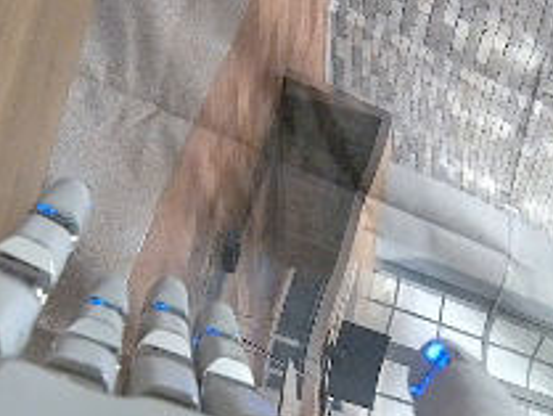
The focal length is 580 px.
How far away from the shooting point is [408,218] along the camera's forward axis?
2.061 feet

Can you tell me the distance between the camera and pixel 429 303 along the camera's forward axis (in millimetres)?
633

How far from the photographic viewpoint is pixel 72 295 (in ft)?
1.77

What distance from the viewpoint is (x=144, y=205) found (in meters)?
0.57

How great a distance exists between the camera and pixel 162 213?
0.57 m

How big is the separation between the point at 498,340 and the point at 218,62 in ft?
1.35

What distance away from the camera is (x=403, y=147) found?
0.63 metres

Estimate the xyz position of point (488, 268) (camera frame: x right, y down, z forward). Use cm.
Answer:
(23.2, 6.3, 63.8)

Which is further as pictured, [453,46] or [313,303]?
[453,46]

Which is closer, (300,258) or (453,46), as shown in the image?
(300,258)

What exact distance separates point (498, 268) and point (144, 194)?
15.18 inches

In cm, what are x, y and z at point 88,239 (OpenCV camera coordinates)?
(-17.6, 2.9, 55.0)

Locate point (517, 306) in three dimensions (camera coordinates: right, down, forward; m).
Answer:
(0.267, 0.102, 0.642)

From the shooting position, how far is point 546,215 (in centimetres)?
67.3

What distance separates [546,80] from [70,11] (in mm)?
520

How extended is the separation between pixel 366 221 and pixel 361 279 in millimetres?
57

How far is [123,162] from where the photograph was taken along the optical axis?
56.8 cm

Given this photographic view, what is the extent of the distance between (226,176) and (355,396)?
249 millimetres

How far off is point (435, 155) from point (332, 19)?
171 millimetres

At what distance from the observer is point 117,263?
21.83 inches
